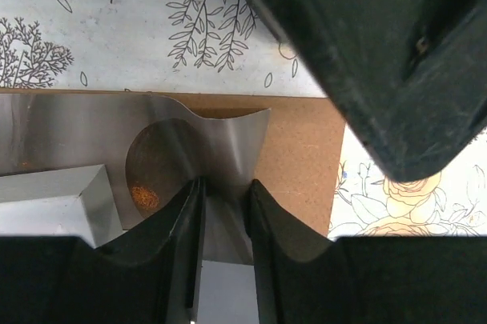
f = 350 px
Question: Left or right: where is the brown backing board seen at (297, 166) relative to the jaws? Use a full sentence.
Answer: With respect to the fingers, the brown backing board seen at (297, 166) is located on the right.

